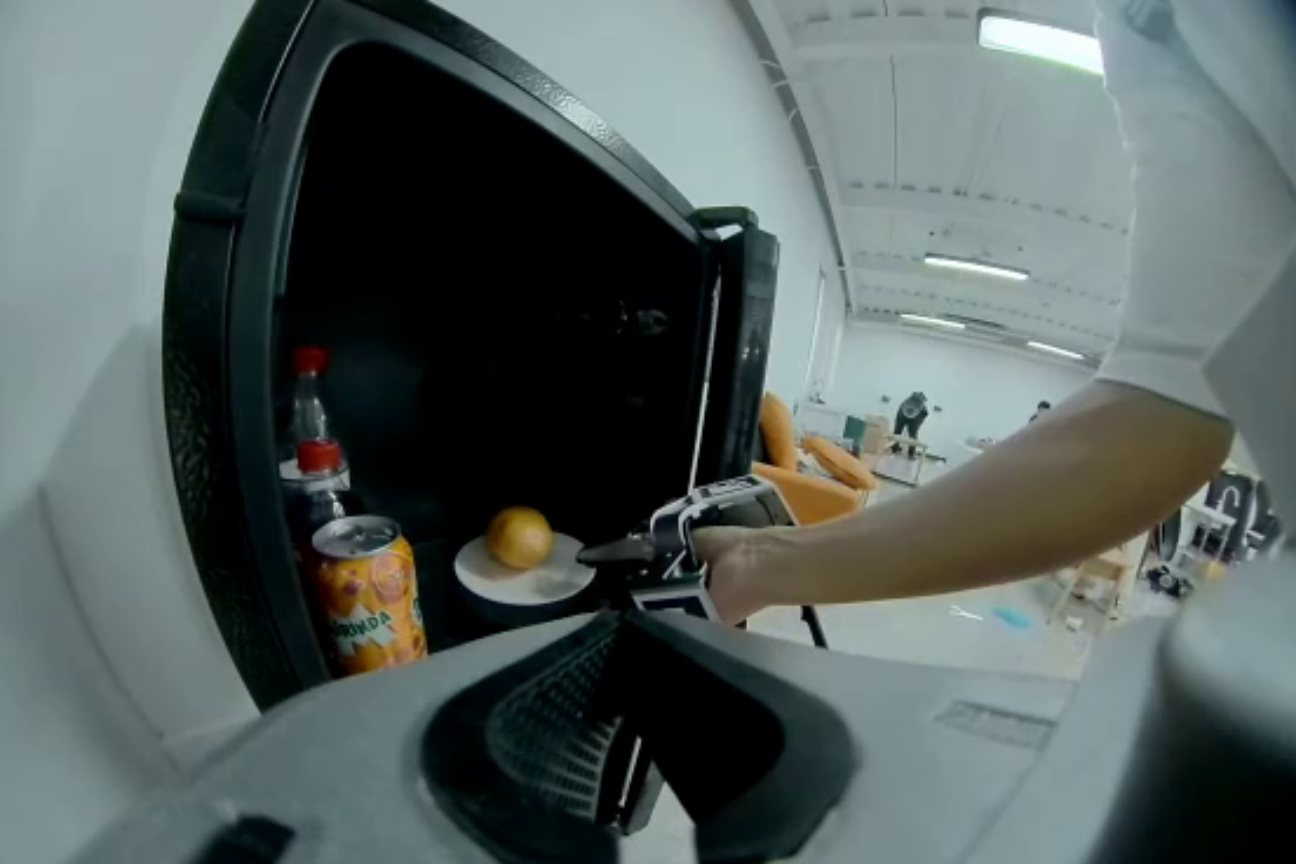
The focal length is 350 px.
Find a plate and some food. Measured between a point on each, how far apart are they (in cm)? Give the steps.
Plate: at (484, 576), depth ~ 35.0 cm
Food: at (520, 538), depth ~ 35.6 cm
Gap across the image ~ 5.6 cm
Depth gap = 35.6 - 35.0 = 0.6 cm
Straight-line distance = sqrt(gap across the image**2 + depth gap**2) = sqrt(5.6**2 + 0.6**2) = 5.6 cm
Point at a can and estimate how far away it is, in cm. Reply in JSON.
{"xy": [362, 576], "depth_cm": 16.6}
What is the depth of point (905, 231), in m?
2.573
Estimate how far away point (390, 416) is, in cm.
36.5
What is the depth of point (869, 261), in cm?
339.6
